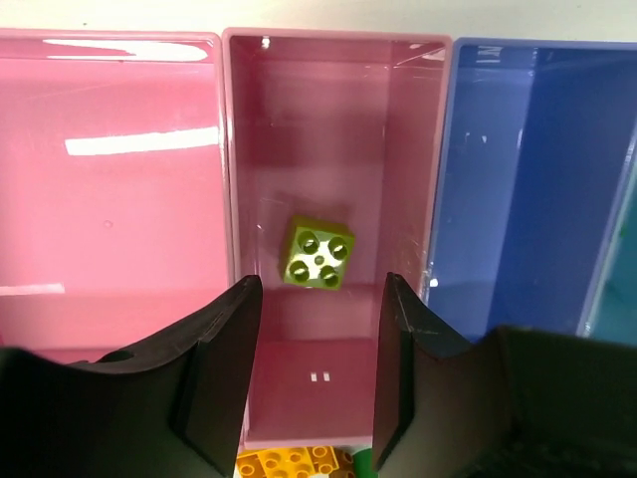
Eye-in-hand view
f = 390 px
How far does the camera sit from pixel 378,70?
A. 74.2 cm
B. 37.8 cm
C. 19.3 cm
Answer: C
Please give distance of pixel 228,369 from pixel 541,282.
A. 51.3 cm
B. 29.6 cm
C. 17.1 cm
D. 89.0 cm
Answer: C
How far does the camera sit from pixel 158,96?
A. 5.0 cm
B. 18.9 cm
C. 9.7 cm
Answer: B
